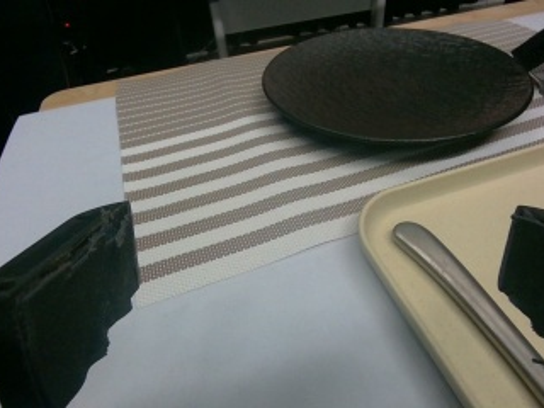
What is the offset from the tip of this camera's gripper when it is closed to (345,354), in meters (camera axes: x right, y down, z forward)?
(0.017, 0.057, 0.043)

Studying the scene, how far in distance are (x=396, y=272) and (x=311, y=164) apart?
0.103 metres

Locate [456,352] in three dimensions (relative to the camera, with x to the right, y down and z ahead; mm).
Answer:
(75, 60, 146)

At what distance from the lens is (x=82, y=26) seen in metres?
1.599

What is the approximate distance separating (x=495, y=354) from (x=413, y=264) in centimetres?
5.1

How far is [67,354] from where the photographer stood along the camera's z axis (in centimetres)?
6.8

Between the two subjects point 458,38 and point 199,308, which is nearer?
point 199,308

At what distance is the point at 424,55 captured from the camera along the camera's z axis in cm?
33.9

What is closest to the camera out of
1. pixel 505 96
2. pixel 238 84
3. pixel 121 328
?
pixel 121 328

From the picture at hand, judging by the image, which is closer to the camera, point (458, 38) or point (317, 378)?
point (317, 378)

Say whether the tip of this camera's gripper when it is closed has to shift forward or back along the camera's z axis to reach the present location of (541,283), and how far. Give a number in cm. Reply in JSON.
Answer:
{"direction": "back", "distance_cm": 3.7}

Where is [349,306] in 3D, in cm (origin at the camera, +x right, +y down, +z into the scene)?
(3.6, 4.8, 17.1)

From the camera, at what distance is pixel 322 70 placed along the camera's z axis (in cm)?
33.2

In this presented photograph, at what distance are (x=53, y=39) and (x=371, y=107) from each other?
1267mm

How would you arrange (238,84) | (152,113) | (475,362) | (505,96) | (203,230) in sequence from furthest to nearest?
(238,84) → (152,113) → (505,96) → (203,230) → (475,362)

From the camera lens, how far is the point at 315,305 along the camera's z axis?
17.4 centimetres

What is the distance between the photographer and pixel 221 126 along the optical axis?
30.0cm

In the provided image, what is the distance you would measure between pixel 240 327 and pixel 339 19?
214.6 centimetres

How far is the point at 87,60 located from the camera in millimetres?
1591

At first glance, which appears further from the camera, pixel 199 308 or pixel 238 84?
pixel 238 84

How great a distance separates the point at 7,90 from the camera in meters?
1.104

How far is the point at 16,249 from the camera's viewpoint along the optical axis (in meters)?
0.216

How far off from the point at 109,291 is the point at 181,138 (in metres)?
0.225

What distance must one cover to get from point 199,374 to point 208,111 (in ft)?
0.745

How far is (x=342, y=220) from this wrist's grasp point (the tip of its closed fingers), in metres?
0.103

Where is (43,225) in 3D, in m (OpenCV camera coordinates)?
(-0.141, 0.013, 0.229)

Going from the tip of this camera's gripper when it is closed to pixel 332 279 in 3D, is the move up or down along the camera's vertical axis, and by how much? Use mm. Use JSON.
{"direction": "down", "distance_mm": 31}
